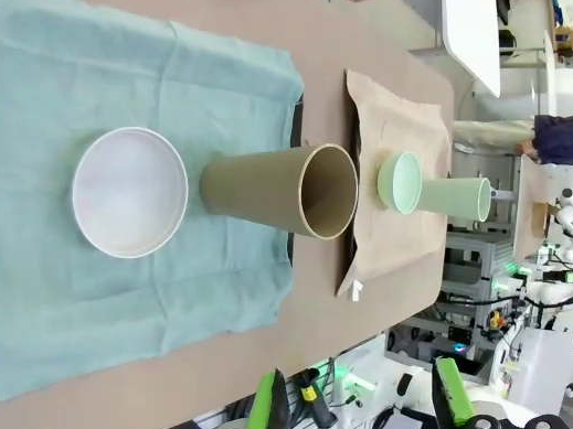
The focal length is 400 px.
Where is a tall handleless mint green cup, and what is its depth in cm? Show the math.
Position in the image: (464, 196)
Edge pixels: (454, 179), (454, 216)
Size in pixels = 216 - 179 = 37 px
Real size ~ 7.3 cm
Distance = focal length * real size / size in pixels = 400 * 7.3 / 37 = 78.9 cm
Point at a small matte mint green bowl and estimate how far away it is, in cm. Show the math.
Position in the image: (400, 180)
Edge pixels: (400, 153), (400, 212)
Size in pixels = 212 - 153 = 59 px
Real size ~ 11.0 cm
Distance = focal length * real size / size in pixels = 400 * 11.0 / 59 = 74.6 cm
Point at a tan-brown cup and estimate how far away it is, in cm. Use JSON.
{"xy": [314, 193], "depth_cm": 40.8}
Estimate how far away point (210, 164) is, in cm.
43.2
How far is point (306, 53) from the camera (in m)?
0.60
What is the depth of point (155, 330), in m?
0.42
